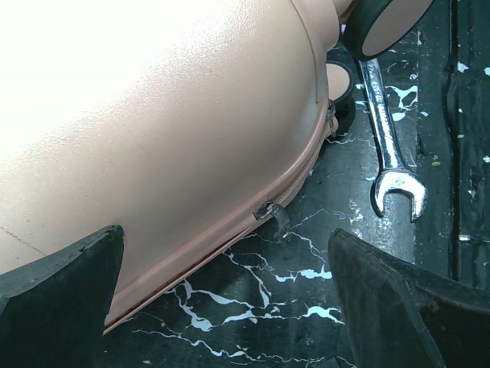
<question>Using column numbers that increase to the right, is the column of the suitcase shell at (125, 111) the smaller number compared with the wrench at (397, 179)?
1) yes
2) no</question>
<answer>1) yes</answer>
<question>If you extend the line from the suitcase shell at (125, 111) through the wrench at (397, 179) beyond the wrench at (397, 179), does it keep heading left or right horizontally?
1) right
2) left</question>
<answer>1) right</answer>
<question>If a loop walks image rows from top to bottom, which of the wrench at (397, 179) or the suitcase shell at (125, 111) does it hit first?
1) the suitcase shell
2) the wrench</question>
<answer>1) the suitcase shell</answer>
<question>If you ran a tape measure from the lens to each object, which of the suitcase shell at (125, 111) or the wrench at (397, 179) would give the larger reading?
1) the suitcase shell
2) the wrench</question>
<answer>2) the wrench</answer>
